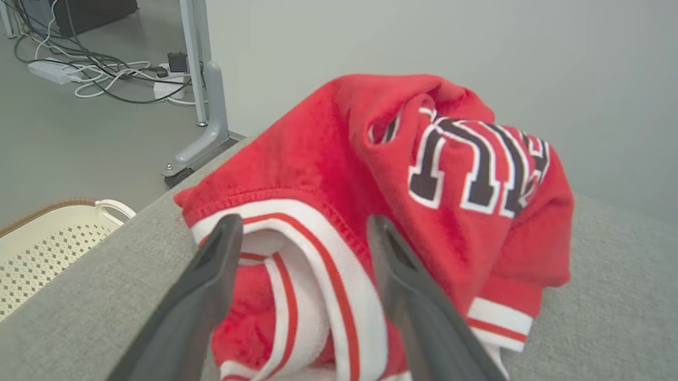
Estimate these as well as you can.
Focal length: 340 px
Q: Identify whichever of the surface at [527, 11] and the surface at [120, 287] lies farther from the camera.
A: The surface at [527, 11] is deeper.
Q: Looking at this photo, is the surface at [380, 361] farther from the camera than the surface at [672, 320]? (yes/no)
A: No
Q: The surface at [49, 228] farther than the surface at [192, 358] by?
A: 0.42 m, approximately.
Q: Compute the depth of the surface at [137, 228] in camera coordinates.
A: Close to 0.21 m.
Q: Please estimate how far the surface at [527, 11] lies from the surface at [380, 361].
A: roughly 0.50 m
